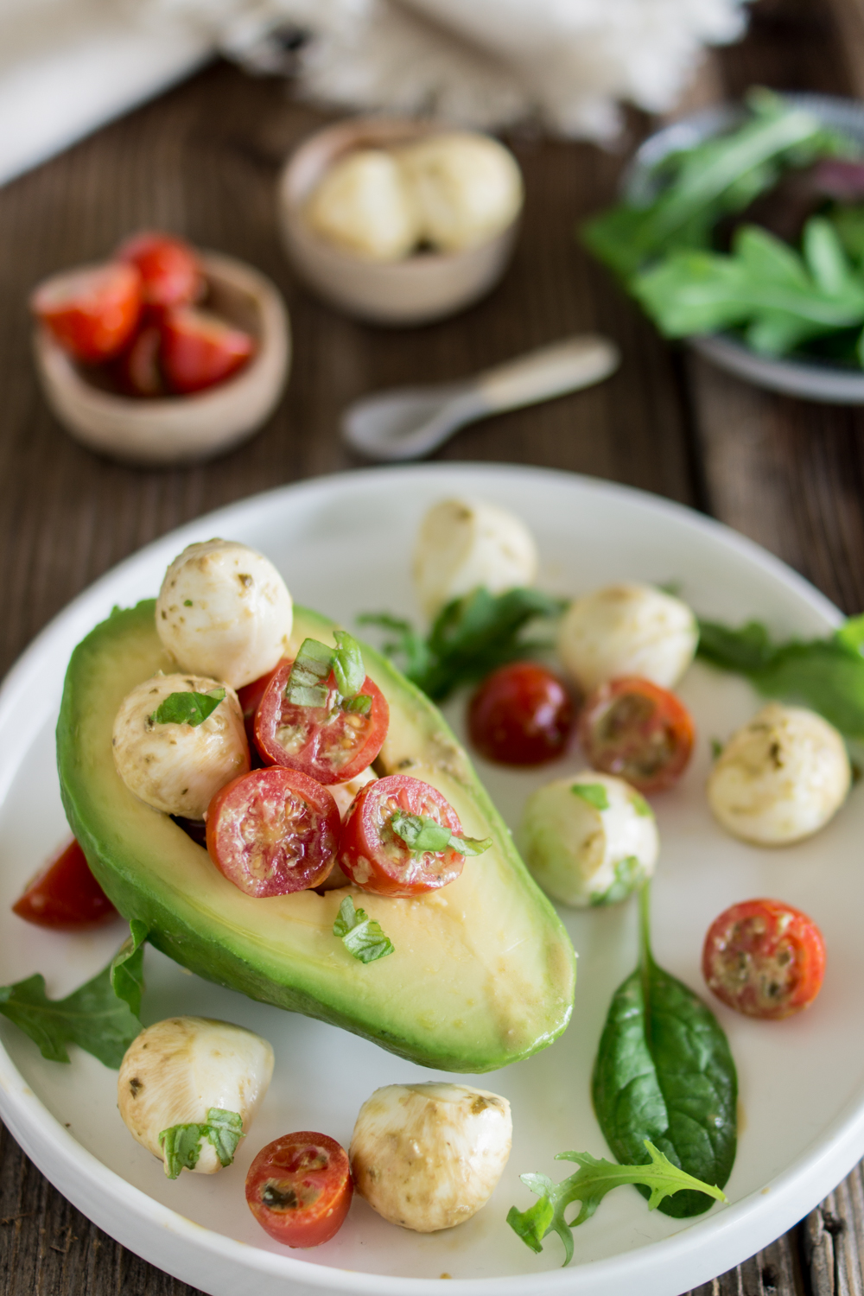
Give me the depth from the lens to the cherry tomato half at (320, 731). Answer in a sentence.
Along the camera's viewing axis, the cherry tomato half at (320, 731) is 30.7 cm out.
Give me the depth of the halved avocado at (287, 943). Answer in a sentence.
Along the camera's viewing axis, the halved avocado at (287, 943) is 29.7 cm out.
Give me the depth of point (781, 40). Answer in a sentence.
Along the camera's viewing axis, point (781, 40) is 66.6 cm out.
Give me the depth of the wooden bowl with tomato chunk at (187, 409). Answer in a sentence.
Along the camera's viewing axis, the wooden bowl with tomato chunk at (187, 409) is 46.1 cm out.
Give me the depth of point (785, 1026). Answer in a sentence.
Along the camera's viewing axis, point (785, 1026) is 33.0 cm out.
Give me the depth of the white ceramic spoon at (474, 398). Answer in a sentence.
Along the camera's viewing axis, the white ceramic spoon at (474, 398) is 49.4 cm out.
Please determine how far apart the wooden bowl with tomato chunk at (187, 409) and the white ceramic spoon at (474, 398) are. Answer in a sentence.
The straight-line distance between the wooden bowl with tomato chunk at (187, 409) and the white ceramic spoon at (474, 398) is 8.7 cm.
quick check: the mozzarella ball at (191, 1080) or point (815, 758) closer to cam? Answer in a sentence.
Of the mozzarella ball at (191, 1080) and point (815, 758), the lower depth value goes to the mozzarella ball at (191, 1080).
